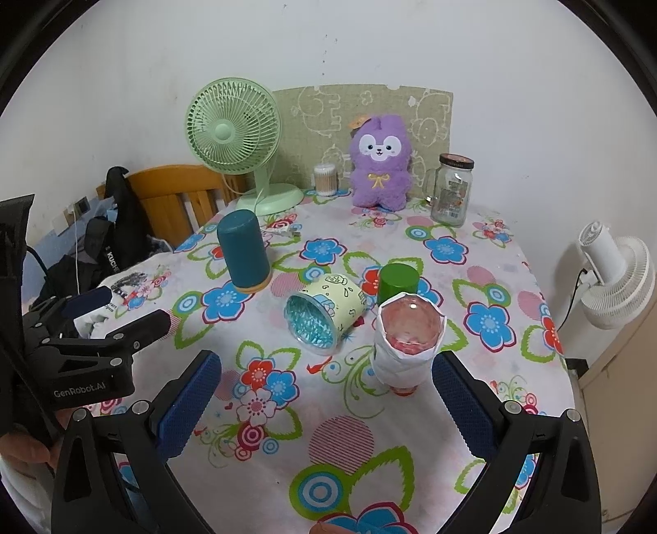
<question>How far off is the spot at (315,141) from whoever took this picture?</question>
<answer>Its depth is about 57 cm.</answer>
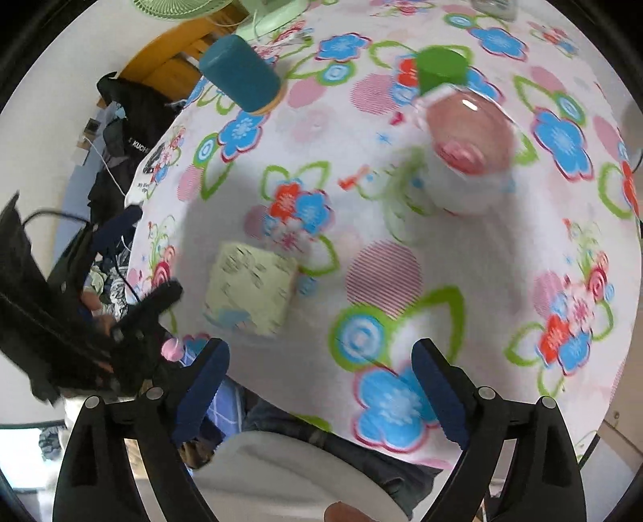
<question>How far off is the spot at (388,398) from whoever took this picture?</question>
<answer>Its depth is about 17 cm.</answer>
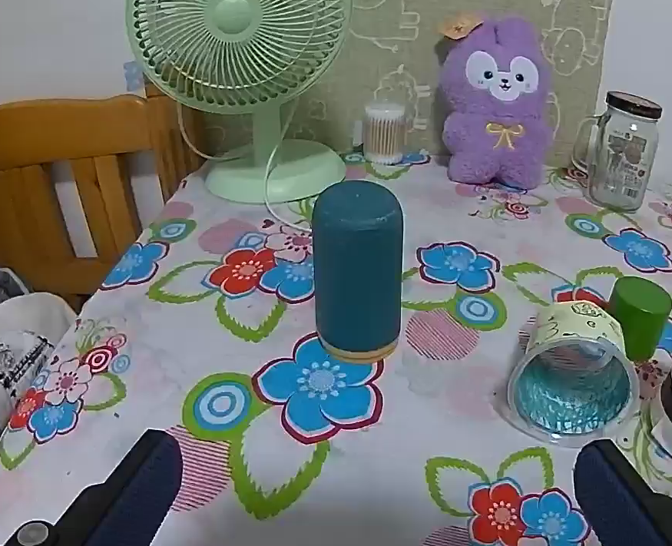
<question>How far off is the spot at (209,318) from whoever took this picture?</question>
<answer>Its depth is about 36 cm.</answer>
